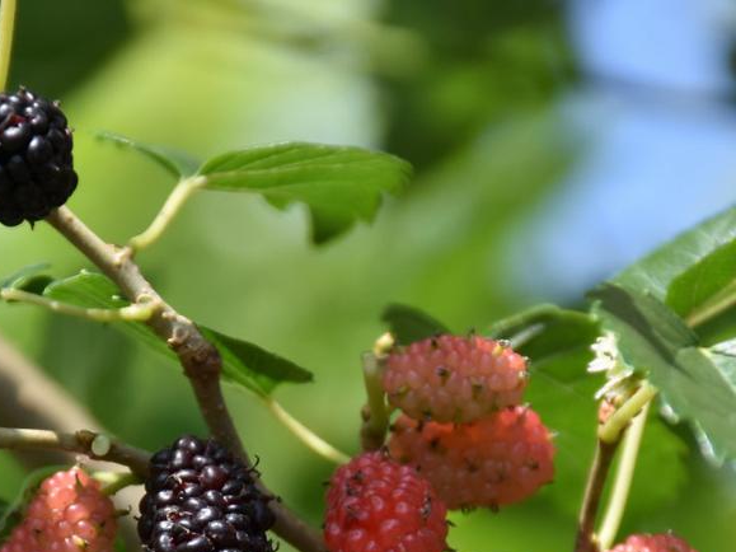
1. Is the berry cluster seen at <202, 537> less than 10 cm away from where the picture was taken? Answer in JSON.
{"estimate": false}
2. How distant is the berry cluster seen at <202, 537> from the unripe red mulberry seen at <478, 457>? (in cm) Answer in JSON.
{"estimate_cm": 4.1}
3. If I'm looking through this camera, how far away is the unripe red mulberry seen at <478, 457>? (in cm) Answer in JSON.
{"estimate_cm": 26.9}
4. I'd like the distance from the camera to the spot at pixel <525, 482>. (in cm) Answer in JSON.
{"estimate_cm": 27.1}
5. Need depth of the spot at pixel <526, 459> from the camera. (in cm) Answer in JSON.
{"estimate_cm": 27.0}
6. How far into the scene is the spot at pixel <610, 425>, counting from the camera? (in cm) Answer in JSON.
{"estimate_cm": 26.5}
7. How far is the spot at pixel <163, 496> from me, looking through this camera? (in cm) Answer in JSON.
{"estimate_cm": 24.7}
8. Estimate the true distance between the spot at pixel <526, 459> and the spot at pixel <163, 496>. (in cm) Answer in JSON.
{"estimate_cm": 4.7}
